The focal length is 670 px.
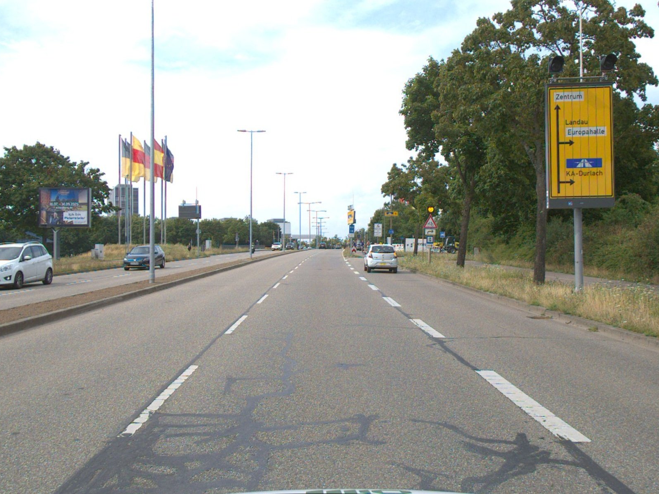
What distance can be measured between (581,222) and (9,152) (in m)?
60.4

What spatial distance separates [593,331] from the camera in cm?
1319

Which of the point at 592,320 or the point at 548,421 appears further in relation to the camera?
the point at 592,320

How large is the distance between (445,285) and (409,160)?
34139 mm

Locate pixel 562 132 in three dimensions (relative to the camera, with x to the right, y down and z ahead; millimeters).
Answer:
(6157, -2895, 17622)

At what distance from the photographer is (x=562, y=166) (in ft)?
57.7

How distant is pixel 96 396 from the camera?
681 centimetres

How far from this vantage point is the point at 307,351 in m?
9.75

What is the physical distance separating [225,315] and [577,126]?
1033 centimetres

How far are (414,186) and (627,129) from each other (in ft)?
117

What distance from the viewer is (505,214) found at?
50032mm

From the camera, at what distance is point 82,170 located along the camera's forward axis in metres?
76.4

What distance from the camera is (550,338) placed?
1162 centimetres

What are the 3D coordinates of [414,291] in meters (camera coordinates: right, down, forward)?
(2.90, 1.44, 22.77)

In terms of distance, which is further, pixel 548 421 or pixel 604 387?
pixel 604 387

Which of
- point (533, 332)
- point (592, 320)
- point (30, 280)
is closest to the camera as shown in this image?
point (533, 332)

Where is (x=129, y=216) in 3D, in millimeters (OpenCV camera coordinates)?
(-21432, -3087, 70996)

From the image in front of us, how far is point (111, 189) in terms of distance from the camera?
77581mm

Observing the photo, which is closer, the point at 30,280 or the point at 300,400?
the point at 300,400

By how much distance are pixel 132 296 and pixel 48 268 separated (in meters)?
10.7

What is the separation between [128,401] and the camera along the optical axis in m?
6.51

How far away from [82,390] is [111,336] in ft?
13.7

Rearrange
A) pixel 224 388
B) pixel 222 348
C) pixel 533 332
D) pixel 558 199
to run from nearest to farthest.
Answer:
pixel 224 388 → pixel 222 348 → pixel 533 332 → pixel 558 199
